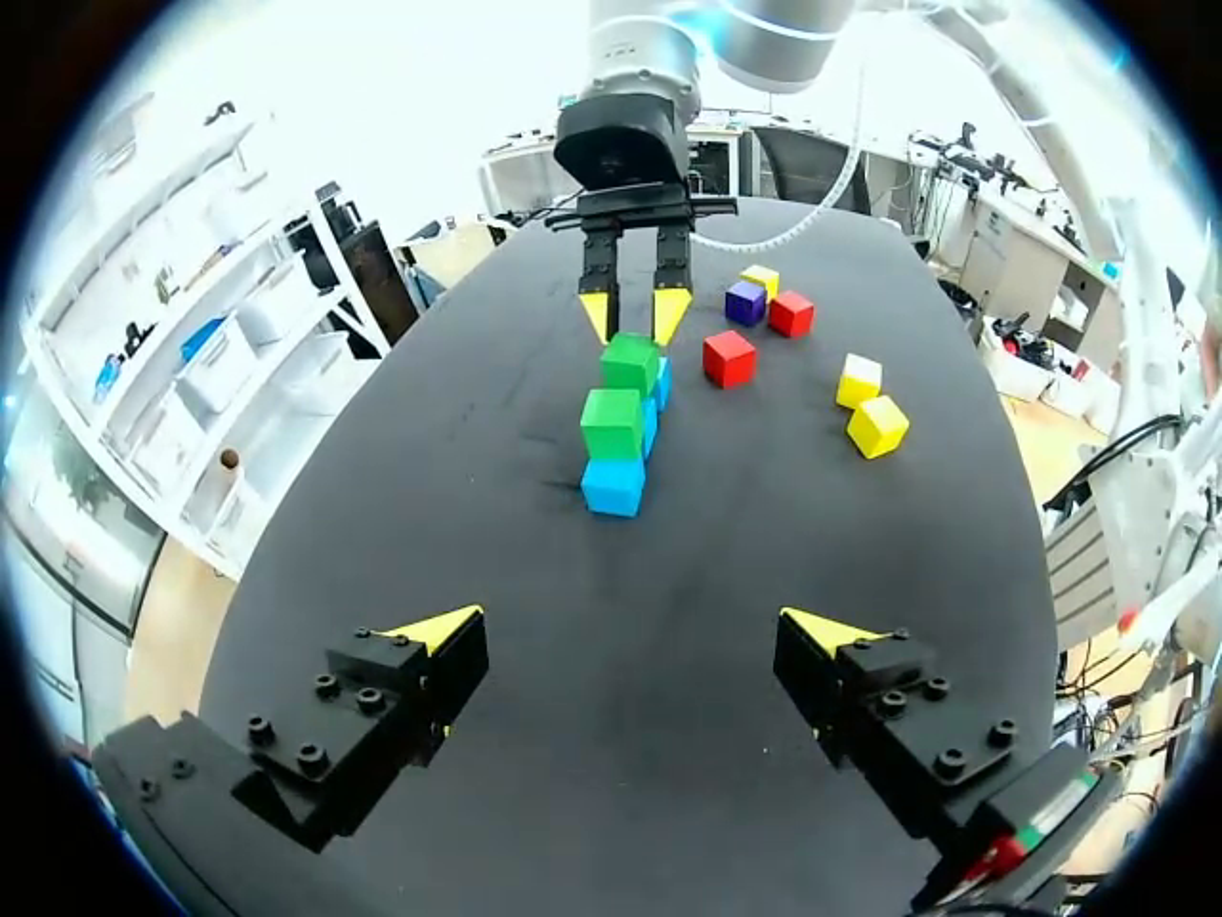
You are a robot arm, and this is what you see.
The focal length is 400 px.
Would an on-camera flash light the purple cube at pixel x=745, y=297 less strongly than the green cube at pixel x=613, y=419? yes
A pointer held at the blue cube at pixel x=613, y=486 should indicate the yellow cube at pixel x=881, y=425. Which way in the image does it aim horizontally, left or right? right
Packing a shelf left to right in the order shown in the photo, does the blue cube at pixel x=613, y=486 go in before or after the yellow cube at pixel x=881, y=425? before
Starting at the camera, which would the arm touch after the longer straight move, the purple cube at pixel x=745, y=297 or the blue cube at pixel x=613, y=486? the purple cube
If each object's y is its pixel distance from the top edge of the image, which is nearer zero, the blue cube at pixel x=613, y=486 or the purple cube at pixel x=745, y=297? the purple cube
